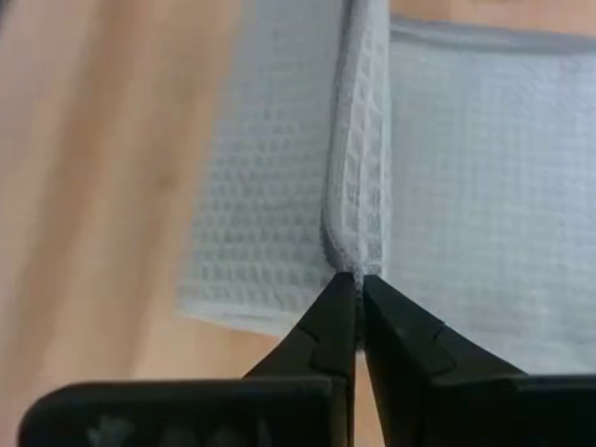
depth at the spot at [113, 330]: 0.199 m
range the spot at [164, 318] to the spot at [180, 234]: 0.042 m
depth to the spot at [68, 170]: 0.228 m
depth of the spot at [164, 318]: 0.197 m
the spot at [35, 68] ↔ the spot at [113, 330] distance: 0.167 m
distance camera to the spot at [35, 68]: 0.251 m
the spot at [180, 234] depth from viewpoint: 0.208 m
